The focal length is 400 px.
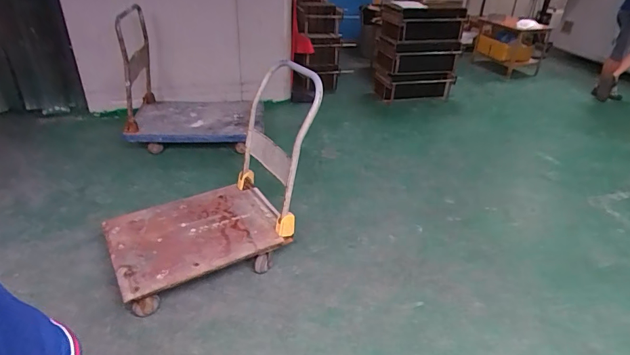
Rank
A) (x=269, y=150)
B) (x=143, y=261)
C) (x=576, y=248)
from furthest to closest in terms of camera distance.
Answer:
(x=576, y=248) > (x=269, y=150) > (x=143, y=261)

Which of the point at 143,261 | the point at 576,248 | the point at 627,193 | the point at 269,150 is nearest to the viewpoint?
the point at 143,261

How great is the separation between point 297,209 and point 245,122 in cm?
72.3

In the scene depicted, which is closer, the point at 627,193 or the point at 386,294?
the point at 386,294

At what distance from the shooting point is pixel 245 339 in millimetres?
1457

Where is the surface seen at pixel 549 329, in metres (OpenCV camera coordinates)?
(0.879, 0.570, 1.515)

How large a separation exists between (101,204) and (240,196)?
2.587 feet

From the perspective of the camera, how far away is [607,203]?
215.8 centimetres

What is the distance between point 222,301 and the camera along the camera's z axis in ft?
5.195

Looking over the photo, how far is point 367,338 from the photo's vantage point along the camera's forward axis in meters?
1.471

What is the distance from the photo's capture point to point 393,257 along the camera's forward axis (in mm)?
1857

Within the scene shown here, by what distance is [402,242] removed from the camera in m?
1.939

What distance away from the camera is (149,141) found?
2421 millimetres

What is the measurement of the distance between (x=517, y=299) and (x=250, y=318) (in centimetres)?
106.3

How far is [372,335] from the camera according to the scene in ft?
4.867

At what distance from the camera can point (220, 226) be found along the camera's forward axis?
1.694m

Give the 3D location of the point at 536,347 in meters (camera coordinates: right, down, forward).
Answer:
(0.796, 0.613, 1.456)

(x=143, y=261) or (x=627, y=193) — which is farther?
(x=627, y=193)

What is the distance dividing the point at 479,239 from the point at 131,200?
1761 millimetres

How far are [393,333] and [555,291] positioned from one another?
73.6 centimetres

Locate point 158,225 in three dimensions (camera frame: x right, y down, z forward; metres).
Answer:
(-0.649, 0.201, 1.680)

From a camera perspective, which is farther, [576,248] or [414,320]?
[576,248]

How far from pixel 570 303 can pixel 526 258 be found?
248 mm
